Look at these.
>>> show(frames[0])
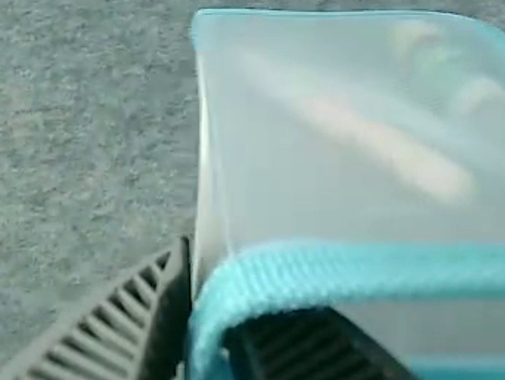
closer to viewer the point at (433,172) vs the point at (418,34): The point at (433,172).
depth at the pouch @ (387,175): 8.1 inches.
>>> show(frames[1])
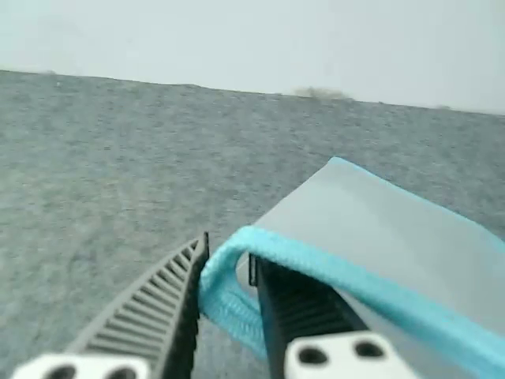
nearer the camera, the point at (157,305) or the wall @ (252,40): The point at (157,305).
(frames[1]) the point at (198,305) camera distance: 4.2 inches.
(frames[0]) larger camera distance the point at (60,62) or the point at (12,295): The point at (60,62).
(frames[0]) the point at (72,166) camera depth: 9.9 inches.
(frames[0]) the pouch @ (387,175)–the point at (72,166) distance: 4.6 inches.
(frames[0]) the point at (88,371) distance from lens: 3.7 inches.
